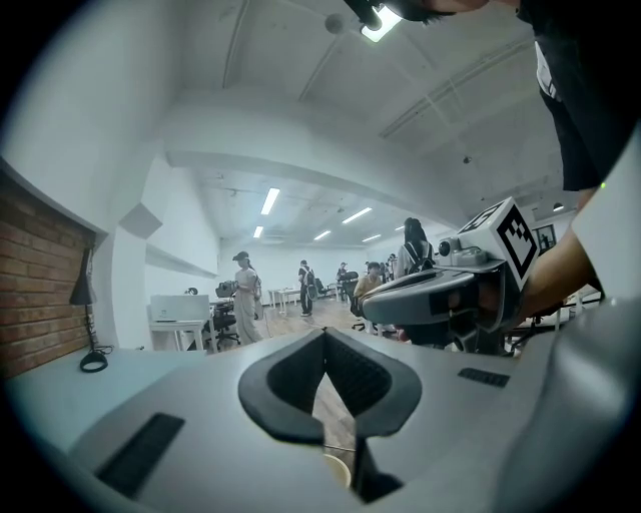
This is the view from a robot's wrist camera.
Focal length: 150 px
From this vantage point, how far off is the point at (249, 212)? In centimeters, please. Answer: Roughly 401.2 cm.
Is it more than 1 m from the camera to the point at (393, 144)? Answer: Yes.
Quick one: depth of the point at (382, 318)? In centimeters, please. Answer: That's 12.5 cm.
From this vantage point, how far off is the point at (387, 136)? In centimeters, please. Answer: 210.9 cm from the camera.
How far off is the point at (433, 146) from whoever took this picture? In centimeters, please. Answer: 225.8 cm, roughly.
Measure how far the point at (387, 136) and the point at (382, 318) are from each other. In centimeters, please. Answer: They're about 308.3 cm apart.
